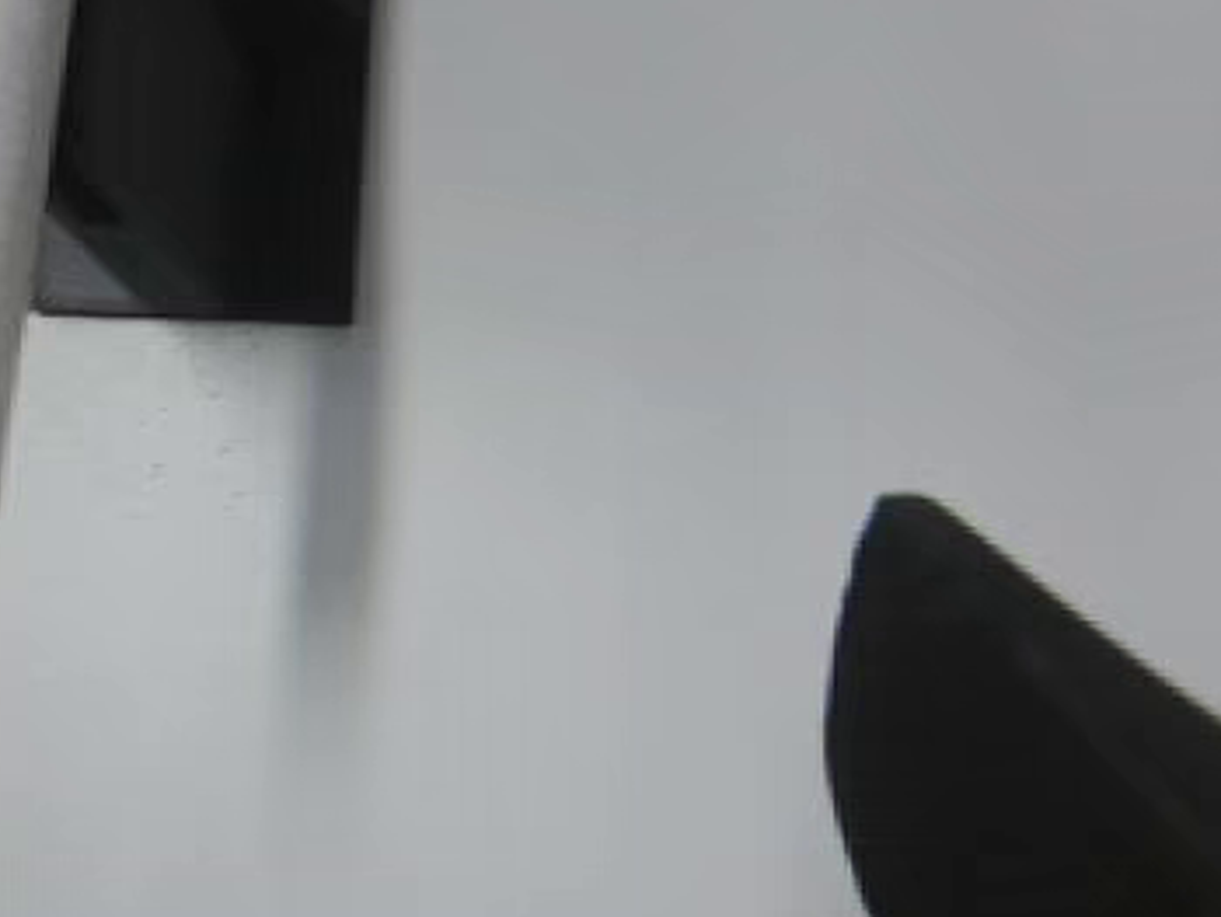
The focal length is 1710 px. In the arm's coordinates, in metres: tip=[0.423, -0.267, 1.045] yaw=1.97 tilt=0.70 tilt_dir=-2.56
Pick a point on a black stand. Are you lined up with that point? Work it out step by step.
Black stand: pixel (221, 36)
Going straight down, the gripper lands at: (578, 713)
Offset right in the image ≈ -0.076 m
Offset up in the image ≈ 0.152 m
Image right, in the arm's axes = (cos(yaw), sin(yaw)) = (cos(1.97), sin(1.97)) = (-0.389, 0.921)
Image up, in the arm's axes = (-sin(yaw), cos(yaw)) = (-0.921, -0.389)
Move = offset right × image right + offset up × image up = -0.076 × (-0.389, 0.921) + 0.152 × (-0.921, -0.389) = (-0.110, -0.129) m
Goal = tip + move = (0.423, -0.267) + (-0.110, -0.129) = (0.313, -0.396) m
Distance to move = √((-0.110)² + (-0.129)²) = 0.170 m
Lined up (within 0.02 m)? 0.170 ≥ 0.02, so no
